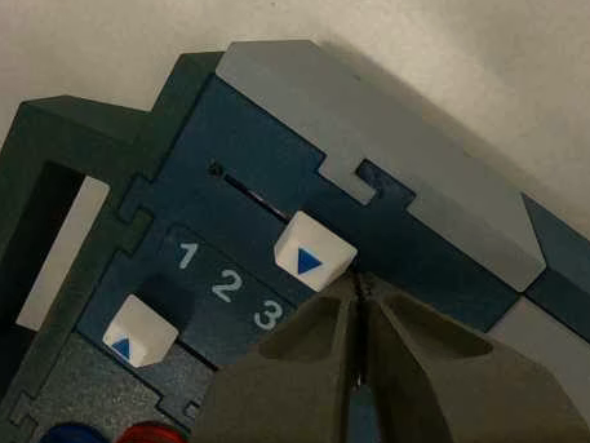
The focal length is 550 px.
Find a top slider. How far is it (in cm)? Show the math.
Pixel: (316, 251)
Edges: (281, 232), (341, 273)
Apparent size = sqrt((341 - 281)^2 + (273 - 232)^2) = 73 px
True size ≈ 1.8 cm
Depth = focal length * true size / apparent size = 550 * 1.8 / 73 = 13.6 cm
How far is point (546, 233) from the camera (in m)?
0.169
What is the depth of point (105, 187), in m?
0.264
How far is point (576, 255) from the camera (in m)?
0.168
